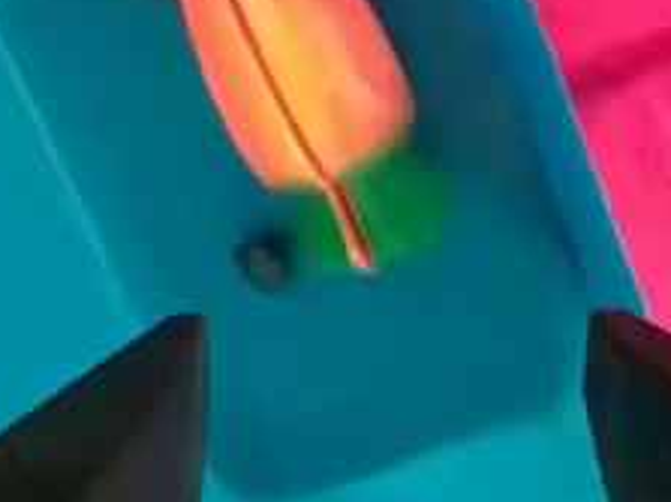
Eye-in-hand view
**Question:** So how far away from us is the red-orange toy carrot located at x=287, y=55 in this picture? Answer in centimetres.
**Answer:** 19.0

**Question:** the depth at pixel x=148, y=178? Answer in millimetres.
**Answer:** 243

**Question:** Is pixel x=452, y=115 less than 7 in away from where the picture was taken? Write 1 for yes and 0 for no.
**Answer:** 0

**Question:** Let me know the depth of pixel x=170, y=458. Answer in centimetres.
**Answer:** 8.6

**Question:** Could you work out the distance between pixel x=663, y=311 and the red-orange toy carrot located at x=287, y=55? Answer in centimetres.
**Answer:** 11.3

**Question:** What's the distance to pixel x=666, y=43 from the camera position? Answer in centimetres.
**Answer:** 21.8

